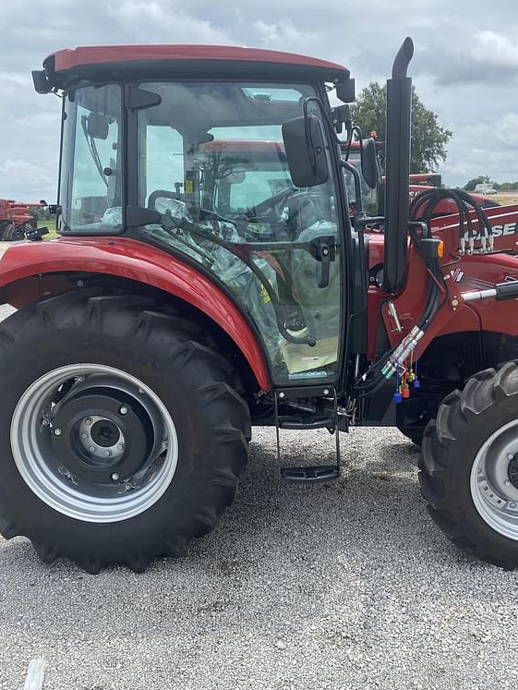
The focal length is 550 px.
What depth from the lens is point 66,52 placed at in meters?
2.36

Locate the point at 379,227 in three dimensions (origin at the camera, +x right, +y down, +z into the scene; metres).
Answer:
(0.66, -0.64, 3.01)

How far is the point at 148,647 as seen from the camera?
6.71 feet

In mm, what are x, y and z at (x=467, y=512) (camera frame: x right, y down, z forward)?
(921, 738, 2373)

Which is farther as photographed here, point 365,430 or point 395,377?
point 365,430

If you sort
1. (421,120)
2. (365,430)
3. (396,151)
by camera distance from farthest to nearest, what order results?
(421,120)
(365,430)
(396,151)

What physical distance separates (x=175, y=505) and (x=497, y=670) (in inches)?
55.1

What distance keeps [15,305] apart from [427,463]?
2.14m

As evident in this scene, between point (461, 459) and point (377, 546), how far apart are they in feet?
2.00

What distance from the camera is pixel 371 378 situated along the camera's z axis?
107 inches

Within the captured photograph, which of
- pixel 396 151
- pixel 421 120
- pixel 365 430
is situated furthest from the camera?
pixel 421 120

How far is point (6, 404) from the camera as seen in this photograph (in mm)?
2431

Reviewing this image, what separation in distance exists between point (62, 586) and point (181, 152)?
1.99 metres

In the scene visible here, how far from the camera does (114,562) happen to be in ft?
8.16

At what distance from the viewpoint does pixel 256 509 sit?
2.93m

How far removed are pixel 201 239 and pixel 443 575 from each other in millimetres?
1844

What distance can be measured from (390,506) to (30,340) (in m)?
1.99

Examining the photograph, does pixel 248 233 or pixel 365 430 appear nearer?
pixel 248 233

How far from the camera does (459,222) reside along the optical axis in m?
2.73

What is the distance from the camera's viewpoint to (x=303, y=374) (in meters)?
2.66

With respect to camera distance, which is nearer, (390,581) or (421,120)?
(390,581)

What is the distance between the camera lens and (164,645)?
205cm

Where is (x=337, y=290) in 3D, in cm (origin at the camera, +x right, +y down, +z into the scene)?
(37, -26, 260)
